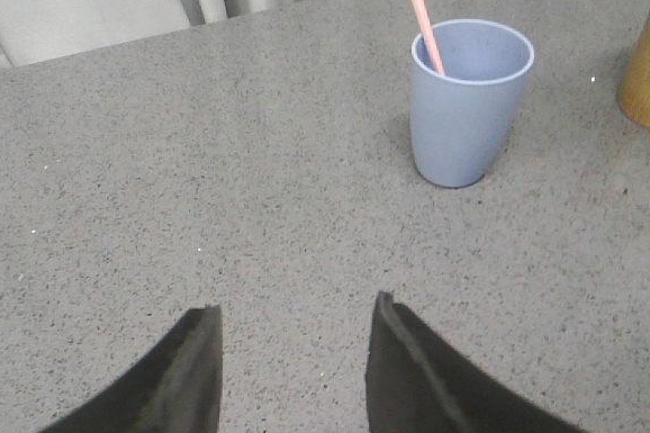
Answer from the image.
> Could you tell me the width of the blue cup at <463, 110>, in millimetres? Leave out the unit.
70
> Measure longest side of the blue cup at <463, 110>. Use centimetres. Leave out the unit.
12
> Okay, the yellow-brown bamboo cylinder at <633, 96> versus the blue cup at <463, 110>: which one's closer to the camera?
blue cup
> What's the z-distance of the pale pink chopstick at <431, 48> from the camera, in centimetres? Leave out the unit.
38
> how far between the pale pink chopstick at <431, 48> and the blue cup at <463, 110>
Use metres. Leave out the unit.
0.05
